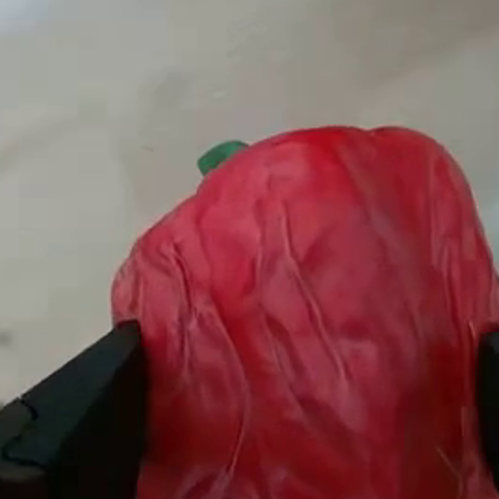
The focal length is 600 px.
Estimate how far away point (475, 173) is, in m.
0.18
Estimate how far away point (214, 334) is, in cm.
9.7
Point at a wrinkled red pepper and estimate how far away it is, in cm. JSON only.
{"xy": [312, 338], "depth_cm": 9.4}
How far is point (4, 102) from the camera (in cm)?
22.1
